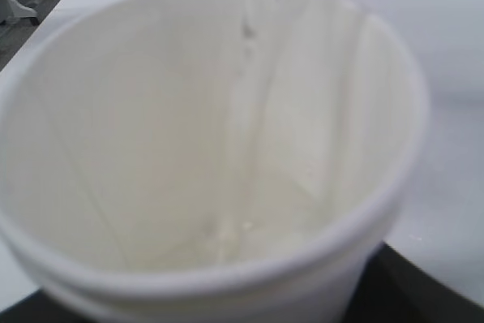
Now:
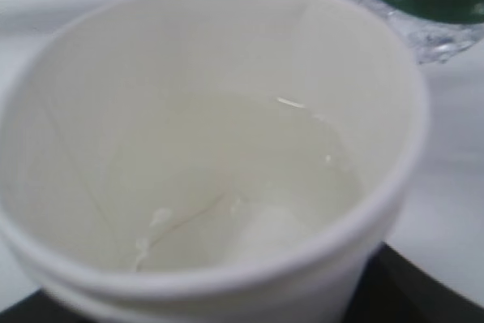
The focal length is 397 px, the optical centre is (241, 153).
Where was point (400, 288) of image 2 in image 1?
on the gripper
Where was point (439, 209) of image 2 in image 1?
out of view
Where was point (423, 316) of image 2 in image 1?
on the gripper
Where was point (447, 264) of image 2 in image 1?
out of view
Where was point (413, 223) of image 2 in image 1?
out of view
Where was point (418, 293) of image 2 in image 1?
on the gripper
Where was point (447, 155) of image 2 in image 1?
out of view
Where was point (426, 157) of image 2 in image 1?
out of view
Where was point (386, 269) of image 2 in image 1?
on the gripper
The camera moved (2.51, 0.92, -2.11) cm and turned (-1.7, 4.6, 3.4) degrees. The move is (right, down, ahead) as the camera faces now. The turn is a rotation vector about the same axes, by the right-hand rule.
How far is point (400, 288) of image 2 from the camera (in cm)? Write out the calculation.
Same point in image 1: it moves with the camera, so can't triangulate
Depth by eye ≈ 7.7 cm
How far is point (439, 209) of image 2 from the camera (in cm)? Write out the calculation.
Same point in image 1: out of view, so can't triangulate
Depth by eye ≈ 20.7 cm
